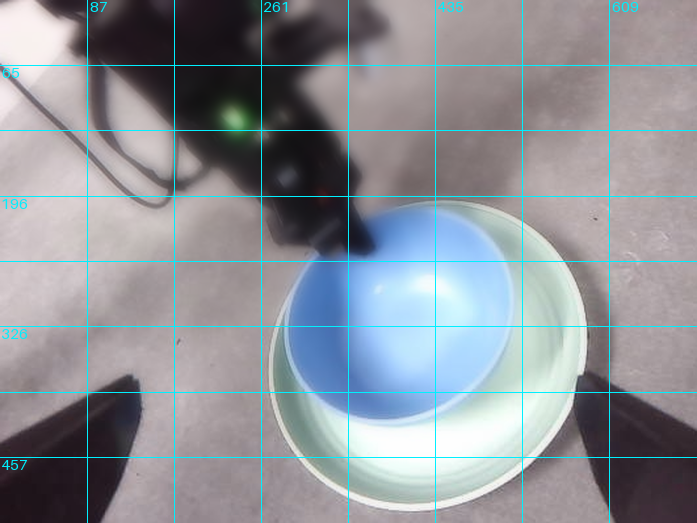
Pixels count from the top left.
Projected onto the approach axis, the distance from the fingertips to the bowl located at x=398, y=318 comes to 24.0 cm.
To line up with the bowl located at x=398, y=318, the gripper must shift right.
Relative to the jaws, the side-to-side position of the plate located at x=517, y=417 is 9.1 cm to the right.
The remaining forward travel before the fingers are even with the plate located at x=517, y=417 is 17.6 cm.
